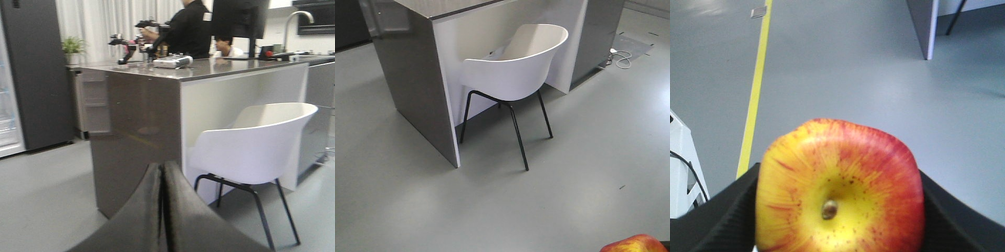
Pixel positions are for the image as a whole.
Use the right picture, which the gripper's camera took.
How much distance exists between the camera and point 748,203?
93 millimetres

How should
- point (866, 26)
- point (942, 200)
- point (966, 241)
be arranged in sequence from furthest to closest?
point (866, 26), point (942, 200), point (966, 241)

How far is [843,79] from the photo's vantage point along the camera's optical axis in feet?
4.900

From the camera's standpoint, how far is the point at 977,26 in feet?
4.870

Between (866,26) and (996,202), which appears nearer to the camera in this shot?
(996,202)

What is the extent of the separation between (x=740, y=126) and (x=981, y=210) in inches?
48.94

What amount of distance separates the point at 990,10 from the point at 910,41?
0.500 m

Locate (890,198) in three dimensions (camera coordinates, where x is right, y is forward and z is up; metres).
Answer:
(0.020, 0.094, -0.030)

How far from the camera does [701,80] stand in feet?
5.737

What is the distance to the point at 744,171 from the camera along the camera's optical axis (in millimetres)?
1349

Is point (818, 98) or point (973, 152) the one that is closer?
point (973, 152)

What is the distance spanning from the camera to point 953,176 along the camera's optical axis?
1100 mm

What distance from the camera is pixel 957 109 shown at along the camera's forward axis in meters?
1.256

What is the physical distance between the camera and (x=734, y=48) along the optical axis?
6.046 ft

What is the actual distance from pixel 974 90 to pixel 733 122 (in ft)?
4.287

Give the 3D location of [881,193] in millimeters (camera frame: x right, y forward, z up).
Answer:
(17, 95, -28)

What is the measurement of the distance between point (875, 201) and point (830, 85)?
1415mm
